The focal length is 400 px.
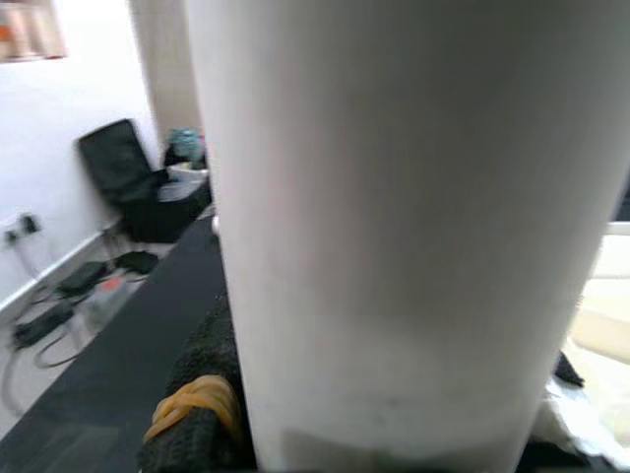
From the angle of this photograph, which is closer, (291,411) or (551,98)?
(551,98)

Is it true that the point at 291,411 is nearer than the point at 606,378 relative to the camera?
Yes

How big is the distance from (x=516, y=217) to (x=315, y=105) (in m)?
0.03

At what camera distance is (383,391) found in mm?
57

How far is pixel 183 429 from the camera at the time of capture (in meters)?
0.06

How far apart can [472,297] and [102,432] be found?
322 millimetres

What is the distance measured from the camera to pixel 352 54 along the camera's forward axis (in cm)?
4.2

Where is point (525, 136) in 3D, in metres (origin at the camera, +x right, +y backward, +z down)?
(0.022, -0.043, -0.011)

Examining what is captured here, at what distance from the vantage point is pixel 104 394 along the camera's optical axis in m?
0.31

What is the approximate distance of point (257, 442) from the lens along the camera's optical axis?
0.228 feet

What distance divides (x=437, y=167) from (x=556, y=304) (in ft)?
0.09

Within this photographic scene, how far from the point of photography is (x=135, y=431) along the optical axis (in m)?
0.28

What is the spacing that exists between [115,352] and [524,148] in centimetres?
38.8

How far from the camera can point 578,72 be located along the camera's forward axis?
4.1 cm

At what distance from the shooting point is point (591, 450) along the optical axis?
63mm

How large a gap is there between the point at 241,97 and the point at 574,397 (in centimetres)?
7.3

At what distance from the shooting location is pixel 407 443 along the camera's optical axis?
0.06 metres

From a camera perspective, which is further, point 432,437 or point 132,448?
point 132,448

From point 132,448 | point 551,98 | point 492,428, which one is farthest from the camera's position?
point 132,448

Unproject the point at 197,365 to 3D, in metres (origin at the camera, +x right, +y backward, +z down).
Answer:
(-0.021, -0.070, 0.023)

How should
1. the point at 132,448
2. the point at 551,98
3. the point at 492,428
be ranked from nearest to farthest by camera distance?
the point at 551,98 < the point at 492,428 < the point at 132,448

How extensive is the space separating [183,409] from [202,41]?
5.6 cm

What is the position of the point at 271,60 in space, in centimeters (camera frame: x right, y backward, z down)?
(-0.5, -4.4, -1.9)
